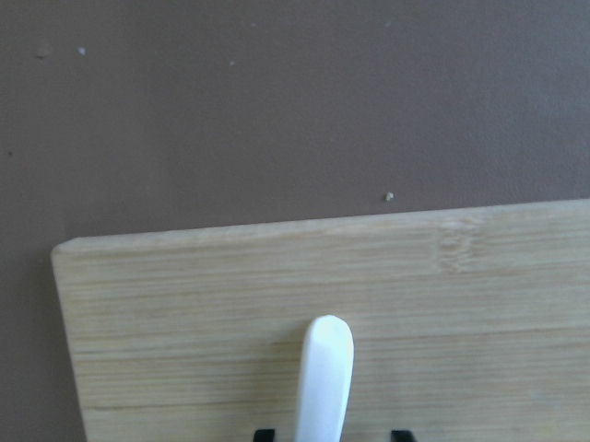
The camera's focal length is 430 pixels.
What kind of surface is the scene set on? A light wooden board lies on a plain dark brown surface.
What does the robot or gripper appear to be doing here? It seems to be moving in on a slim, pale object, perhaps to pick it up.
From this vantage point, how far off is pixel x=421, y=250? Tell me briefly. Close to 14.5 centimeters.
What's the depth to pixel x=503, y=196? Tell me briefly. Approximately 15.6 centimeters.
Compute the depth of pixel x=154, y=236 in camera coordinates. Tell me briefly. Maybe 15.6 centimeters.
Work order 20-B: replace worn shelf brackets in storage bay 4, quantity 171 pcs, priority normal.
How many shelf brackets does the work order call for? 171 pcs
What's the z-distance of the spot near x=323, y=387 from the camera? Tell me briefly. That's 13.8 centimeters.
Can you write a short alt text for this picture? Close-up view of a rounded white object over a piece of light-grained wood with a dark background.
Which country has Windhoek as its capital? Namibia
